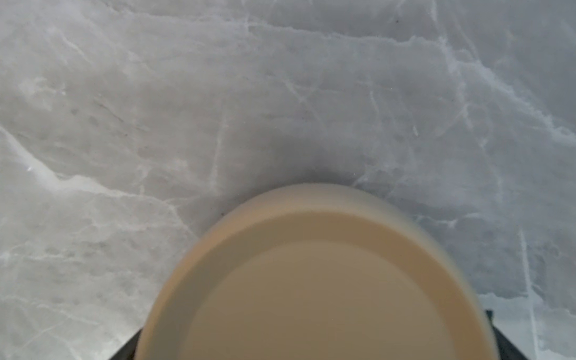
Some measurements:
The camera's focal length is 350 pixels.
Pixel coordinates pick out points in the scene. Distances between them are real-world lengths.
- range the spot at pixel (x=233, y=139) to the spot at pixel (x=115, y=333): 6.9 cm.
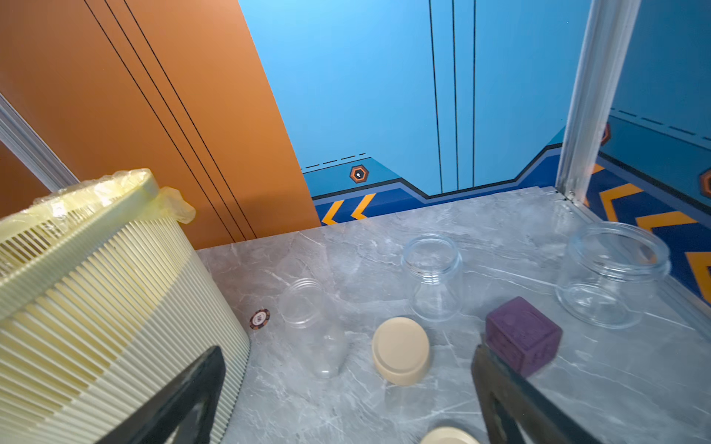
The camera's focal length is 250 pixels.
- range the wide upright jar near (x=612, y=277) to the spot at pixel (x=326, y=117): 50.8 cm.
